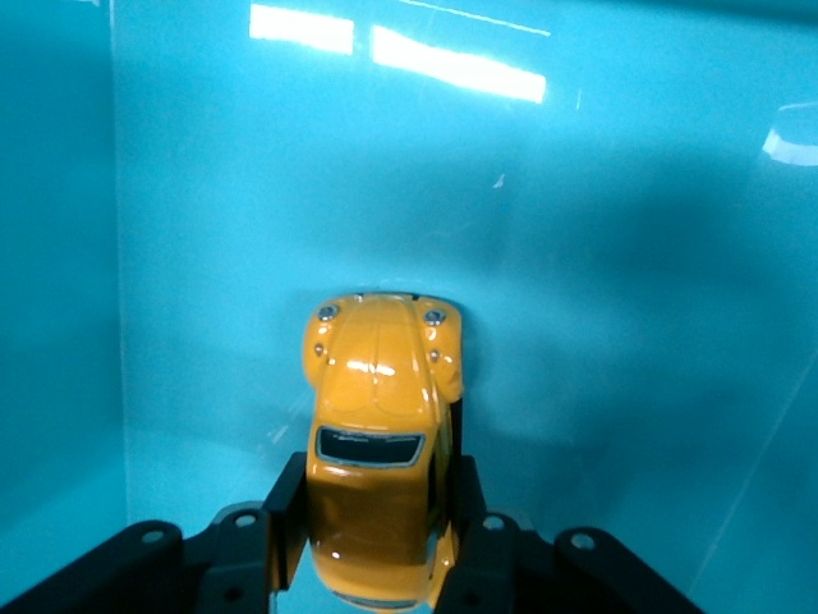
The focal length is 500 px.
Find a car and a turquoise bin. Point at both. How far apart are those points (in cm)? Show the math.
Car: at (381, 352), depth: about 13.5 cm
Turquoise bin: at (589, 173), depth: about 13.8 cm
Difference across the image: about 7.6 cm
Depth difference = 13.8 - 13.5 = 0.3 cm
Straight-line distance = sqrt(difference across the image^2 + depth difference^2) = sqrt(7.6^2 + 0.3^2) = 7.6 cm
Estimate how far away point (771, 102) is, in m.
0.125
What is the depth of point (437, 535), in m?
0.141
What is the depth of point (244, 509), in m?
0.121
